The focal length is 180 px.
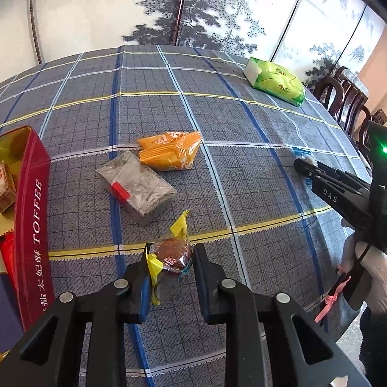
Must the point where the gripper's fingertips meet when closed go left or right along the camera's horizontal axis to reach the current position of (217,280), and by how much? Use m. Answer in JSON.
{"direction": "right", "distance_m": 0.025}

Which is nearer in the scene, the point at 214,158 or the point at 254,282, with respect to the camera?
the point at 254,282

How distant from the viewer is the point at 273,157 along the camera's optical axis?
232 millimetres

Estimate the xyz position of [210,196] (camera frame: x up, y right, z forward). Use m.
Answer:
(-0.002, 0.017, 0.180)

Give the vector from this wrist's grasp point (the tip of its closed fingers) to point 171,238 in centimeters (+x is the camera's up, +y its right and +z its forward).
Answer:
(1.4, -0.1, -1.8)

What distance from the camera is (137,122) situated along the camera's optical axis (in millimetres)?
206

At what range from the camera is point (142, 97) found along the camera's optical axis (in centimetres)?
23.5

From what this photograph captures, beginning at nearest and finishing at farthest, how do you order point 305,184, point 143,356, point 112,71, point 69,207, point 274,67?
point 143,356 → point 69,207 → point 305,184 → point 112,71 → point 274,67

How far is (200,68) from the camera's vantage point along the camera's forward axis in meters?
0.33

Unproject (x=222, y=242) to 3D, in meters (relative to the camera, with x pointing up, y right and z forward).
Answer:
(-0.043, 0.026, 0.160)

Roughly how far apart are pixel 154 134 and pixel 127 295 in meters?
0.18

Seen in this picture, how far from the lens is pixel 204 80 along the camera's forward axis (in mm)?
299

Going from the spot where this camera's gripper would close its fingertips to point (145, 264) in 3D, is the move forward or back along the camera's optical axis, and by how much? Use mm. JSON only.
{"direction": "back", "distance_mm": 41}

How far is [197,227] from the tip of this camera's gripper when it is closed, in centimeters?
3.9

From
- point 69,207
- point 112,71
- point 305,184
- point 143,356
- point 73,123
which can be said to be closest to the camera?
point 143,356

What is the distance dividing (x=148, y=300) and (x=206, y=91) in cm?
30.8

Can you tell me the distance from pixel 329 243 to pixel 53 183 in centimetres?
34.0

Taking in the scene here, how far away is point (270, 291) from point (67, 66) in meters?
0.54

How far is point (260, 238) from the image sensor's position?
171 mm

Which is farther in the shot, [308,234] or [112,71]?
[112,71]

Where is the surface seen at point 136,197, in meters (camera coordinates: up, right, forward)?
(-0.003, -0.043, 0.133)

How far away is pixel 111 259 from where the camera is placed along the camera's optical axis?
0.427ft

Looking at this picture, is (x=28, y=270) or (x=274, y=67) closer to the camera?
(x=28, y=270)

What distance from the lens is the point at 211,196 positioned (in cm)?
18.0

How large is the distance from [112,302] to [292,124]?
37.6 cm

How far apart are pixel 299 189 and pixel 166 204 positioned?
0.18m

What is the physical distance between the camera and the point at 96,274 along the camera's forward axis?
0.12 meters
